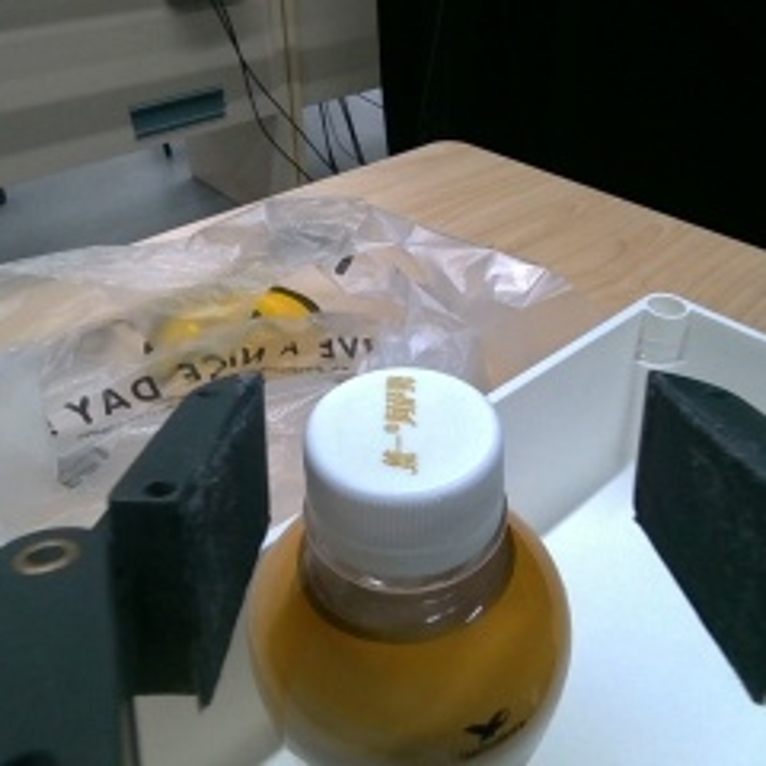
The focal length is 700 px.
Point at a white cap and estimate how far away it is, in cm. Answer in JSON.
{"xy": [406, 489], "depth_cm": 9.2}
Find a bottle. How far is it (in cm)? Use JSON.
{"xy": [410, 636], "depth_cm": 10.7}
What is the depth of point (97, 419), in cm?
32.8
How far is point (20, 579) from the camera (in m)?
0.063
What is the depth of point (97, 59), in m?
1.305
